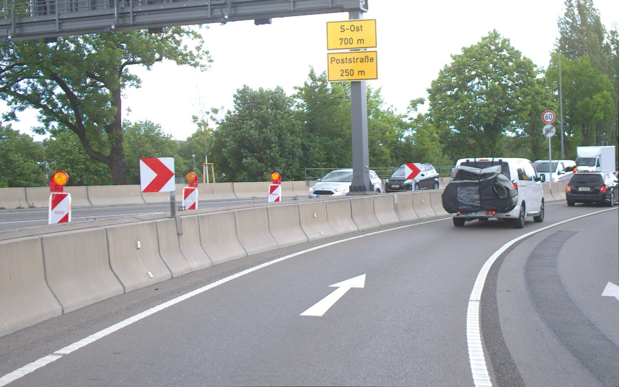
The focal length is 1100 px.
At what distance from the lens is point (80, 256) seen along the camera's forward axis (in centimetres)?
1218

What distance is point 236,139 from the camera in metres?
64.7

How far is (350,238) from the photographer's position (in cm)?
2446

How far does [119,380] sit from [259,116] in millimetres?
56241

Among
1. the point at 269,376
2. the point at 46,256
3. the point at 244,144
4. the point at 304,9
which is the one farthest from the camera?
the point at 244,144

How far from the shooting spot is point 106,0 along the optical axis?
32.6 m

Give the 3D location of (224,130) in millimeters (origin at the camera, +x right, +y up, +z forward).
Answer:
(-4939, 3500, 65660)

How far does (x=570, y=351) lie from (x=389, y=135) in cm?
6251

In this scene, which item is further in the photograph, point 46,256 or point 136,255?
point 136,255

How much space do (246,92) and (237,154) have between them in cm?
390

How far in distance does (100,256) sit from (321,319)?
2.83 m

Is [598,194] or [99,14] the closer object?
[99,14]

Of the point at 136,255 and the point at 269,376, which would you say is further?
the point at 136,255

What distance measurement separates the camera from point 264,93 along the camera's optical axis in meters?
64.2

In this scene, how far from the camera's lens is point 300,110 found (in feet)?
213

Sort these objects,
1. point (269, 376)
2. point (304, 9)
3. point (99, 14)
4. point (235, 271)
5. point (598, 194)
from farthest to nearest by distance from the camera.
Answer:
1. point (598, 194)
2. point (99, 14)
3. point (304, 9)
4. point (235, 271)
5. point (269, 376)

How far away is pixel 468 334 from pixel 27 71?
42107 mm

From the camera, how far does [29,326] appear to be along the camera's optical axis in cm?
1036

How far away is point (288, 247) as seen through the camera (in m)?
21.4

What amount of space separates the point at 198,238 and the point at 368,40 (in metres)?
14.3

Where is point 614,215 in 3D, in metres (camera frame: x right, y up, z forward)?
(10.09, -0.85, 36.29)

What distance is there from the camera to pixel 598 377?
28.1 ft

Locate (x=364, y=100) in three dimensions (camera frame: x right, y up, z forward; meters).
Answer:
(3.72, 5.77, 71.94)
